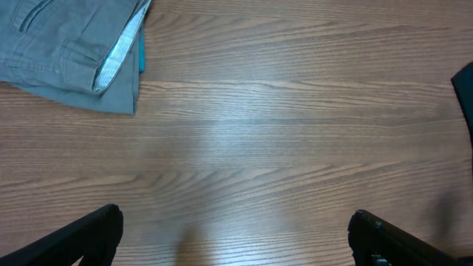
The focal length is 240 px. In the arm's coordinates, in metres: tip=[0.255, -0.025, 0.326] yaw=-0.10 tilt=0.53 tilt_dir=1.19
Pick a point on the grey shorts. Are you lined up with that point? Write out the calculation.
Grey shorts: at (69, 58)
Spot straight below the gripper: (206, 161)
Gap right in the image ≈ -0.189 m
Gap up in the image ≈ 0.143 m
Image right, in the arm's axes = (cos(yaw), sin(yaw)) = (cos(-0.10), sin(-0.10)) = (0.995, -0.100)
Image up, in the arm's axes = (-sin(yaw), cos(yaw)) = (0.100, 0.995)
Move = gap right × image right + gap up × image up = -0.189 × (0.995, -0.100) + 0.143 × (0.100, 0.995) = (-0.174, 0.161) m
Goal = tip + move = (0.255, -0.025) + (-0.174, 0.161) = (0.081, 0.136) m
Length of the move = √((-0.174)² + 0.161²) = 0.237 m
Lined up (within 0.02 m)? 0.237 ≥ 0.02, so no
